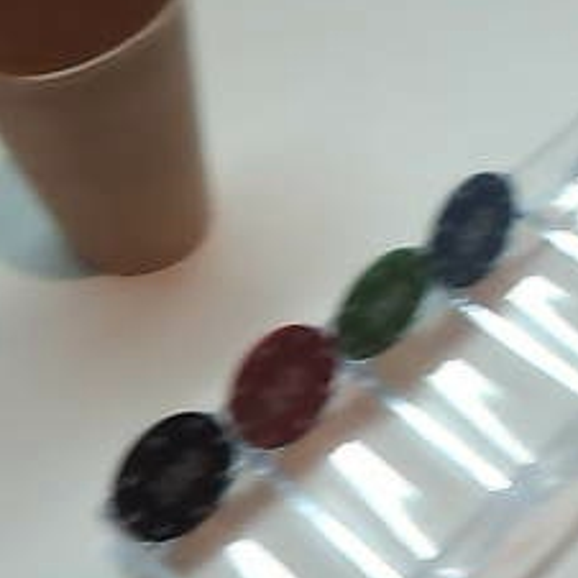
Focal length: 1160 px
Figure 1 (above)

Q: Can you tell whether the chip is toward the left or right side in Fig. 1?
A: Left
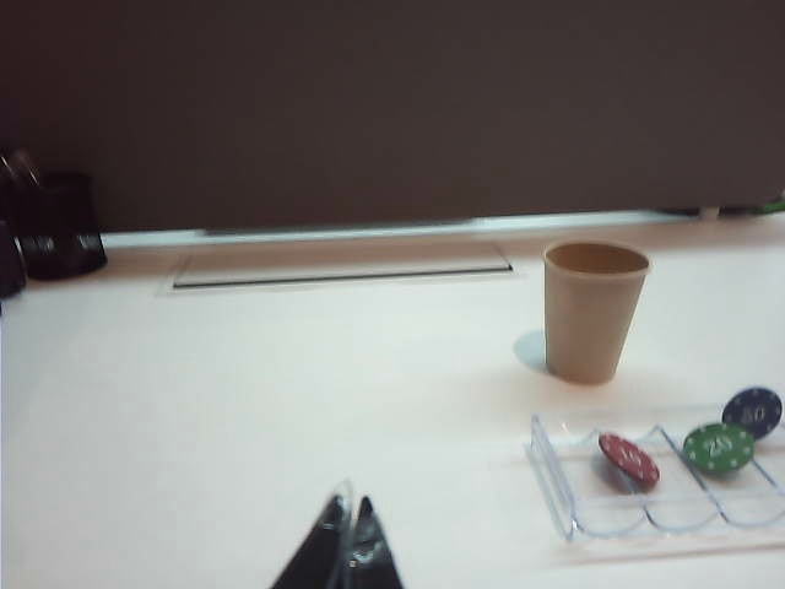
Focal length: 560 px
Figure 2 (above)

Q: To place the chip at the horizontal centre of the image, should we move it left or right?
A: Left
